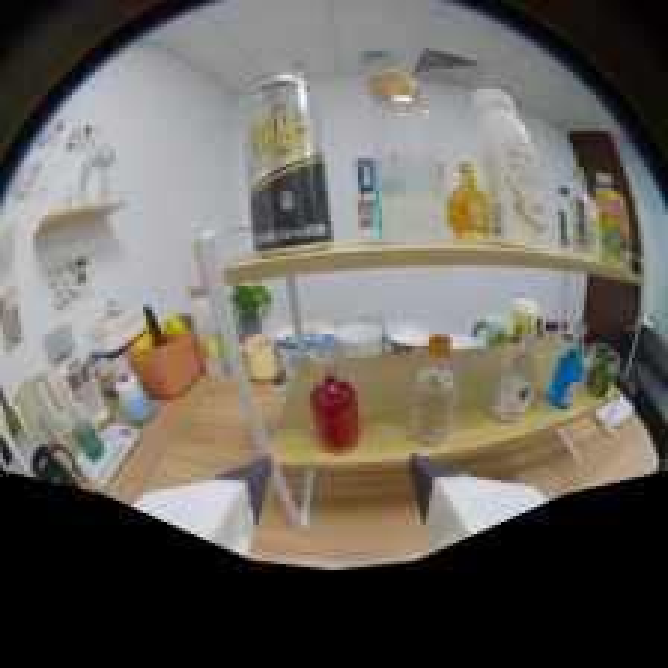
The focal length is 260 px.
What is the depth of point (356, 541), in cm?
25.2
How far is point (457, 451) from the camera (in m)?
0.197
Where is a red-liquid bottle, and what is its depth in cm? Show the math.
Position in the image: (332, 398)
Edge pixels: (311, 400), (355, 396)
Size in the image = √((355 - 311)² + (400 - 396)²) = 44 px
Physical size ≈ 3.5 cm
Distance from the camera = focal length × physical size / size in the image = 260 × 3.5 / 44 = 20.7 cm
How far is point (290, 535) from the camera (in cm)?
26.5
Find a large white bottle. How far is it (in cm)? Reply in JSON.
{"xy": [517, 213], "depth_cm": 13.5}
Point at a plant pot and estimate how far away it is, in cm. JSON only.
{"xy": [251, 323], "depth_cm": 137.2}
